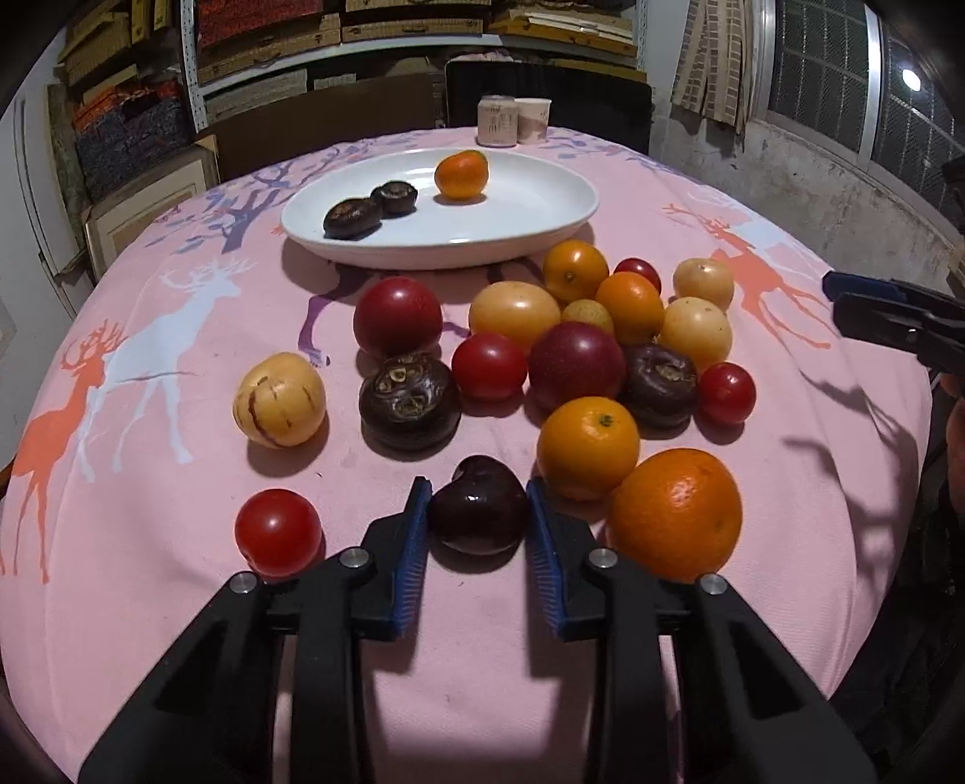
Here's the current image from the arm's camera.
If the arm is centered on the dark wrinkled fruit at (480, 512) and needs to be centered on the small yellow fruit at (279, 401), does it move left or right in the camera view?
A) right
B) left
B
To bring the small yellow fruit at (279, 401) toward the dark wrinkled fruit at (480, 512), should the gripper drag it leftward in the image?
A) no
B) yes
A
